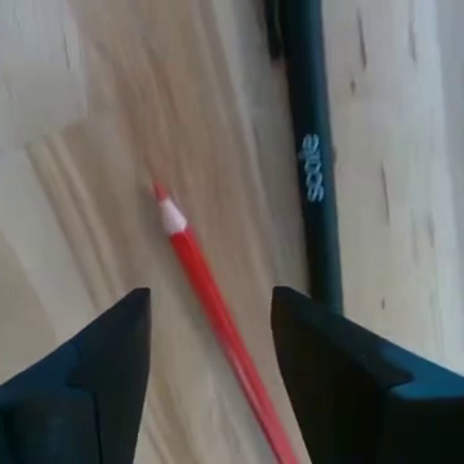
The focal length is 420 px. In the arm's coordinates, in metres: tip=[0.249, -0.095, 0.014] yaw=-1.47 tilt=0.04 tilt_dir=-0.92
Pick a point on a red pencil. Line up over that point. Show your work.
Red pencil: at (187, 250)
Where the gripper would land: (208, 264)
Gap right in the image ≈ -0.008 m
Gap up in the image ≈ 0.005 m
Image right, in the arm's axes = (cos(yaw), sin(yaw)) = (cos(-1.47), sin(-1.47)) = (0.101, -0.995)
Image up, in the arm's axes = (-sin(yaw), cos(yaw)) = (0.995, 0.101)
Move = gap right × image right + gap up × image up = -0.008 × (0.101, -0.995) + 0.005 × (0.995, 0.101) = (0.004, 0.008) m
Goal = tip + move = (0.249, -0.095) + (0.004, 0.008) = (0.253, -0.087) m
Length of the move = √(0.004² + 0.008²) = 0.009 m
Lined up before the move (within 0.02 m)? 0.009 < 0.02, so yes
